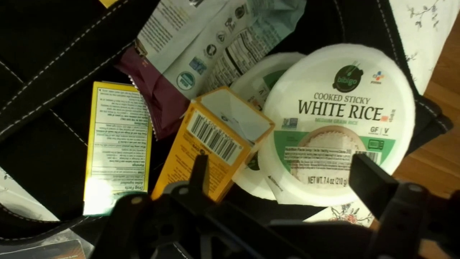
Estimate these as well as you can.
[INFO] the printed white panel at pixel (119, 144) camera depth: 21 centimetres
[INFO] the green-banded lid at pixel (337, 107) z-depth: 21 centimetres
